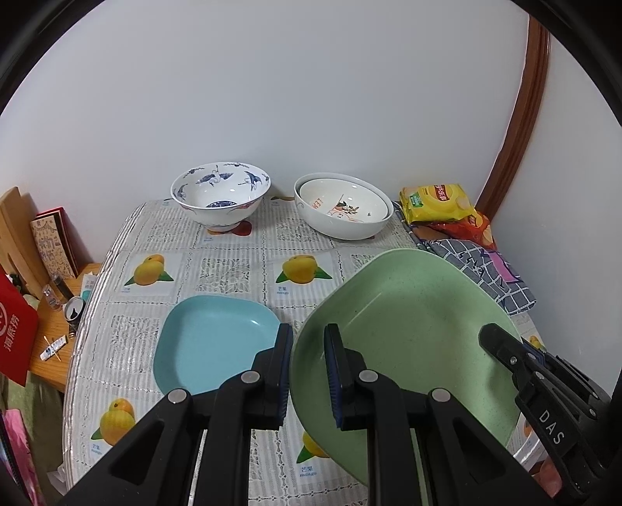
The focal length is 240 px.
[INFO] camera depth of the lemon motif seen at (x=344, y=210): 50.2 centimetres.
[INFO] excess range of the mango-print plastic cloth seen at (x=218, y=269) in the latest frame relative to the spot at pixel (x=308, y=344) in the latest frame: 23.4 centimetres.
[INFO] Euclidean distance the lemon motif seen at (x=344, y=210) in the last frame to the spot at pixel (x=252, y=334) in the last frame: 33.8 centimetres.
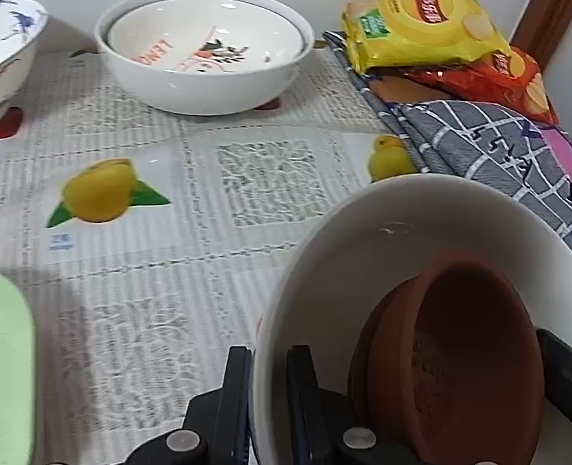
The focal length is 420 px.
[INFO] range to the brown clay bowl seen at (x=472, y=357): 12.6 centimetres.
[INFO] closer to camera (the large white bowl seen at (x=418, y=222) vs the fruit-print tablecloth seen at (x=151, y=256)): The large white bowl.
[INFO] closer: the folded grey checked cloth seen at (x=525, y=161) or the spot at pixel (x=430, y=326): The spot at pixel (x=430, y=326).
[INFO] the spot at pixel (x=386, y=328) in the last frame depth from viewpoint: 9.8 centimetres.
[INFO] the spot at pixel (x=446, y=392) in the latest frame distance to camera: 12.5 centimetres.
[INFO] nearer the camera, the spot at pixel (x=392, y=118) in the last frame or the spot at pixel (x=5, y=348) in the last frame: The spot at pixel (x=5, y=348) in the last frame.
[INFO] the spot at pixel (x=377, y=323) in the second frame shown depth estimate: 10.4 centimetres.
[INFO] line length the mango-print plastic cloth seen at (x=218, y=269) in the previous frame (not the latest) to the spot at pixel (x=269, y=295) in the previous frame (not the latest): 9.4 centimetres.
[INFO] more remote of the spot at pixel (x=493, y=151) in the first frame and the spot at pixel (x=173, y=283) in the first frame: The spot at pixel (x=493, y=151) in the first frame.
